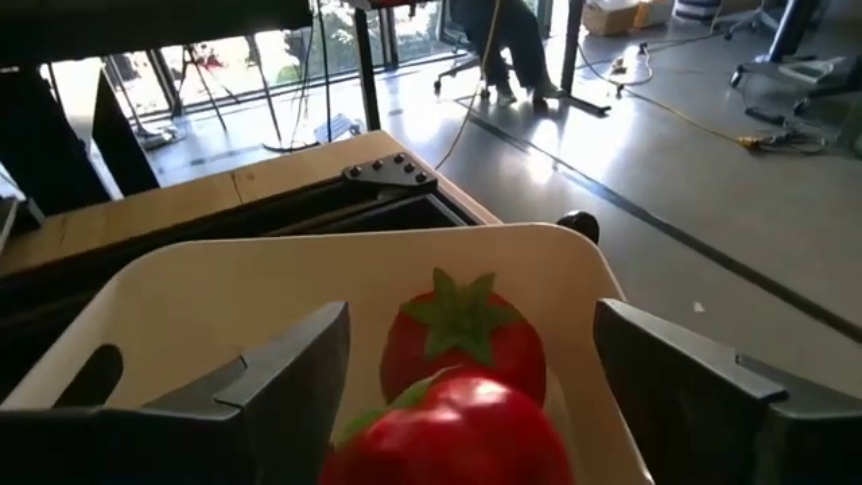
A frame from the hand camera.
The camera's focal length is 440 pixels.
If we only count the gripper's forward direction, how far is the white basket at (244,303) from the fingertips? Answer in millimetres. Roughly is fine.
78
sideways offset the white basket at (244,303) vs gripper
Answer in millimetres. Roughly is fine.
left by 98
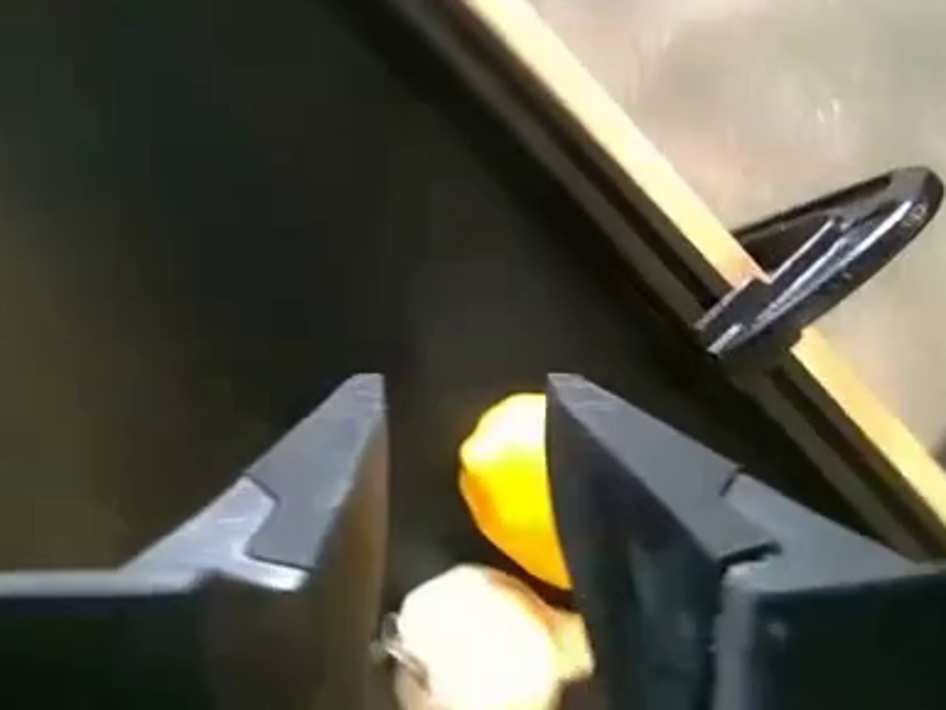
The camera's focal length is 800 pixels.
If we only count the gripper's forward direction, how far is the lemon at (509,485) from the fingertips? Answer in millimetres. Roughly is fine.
83
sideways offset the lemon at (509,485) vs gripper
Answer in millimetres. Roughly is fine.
right by 18
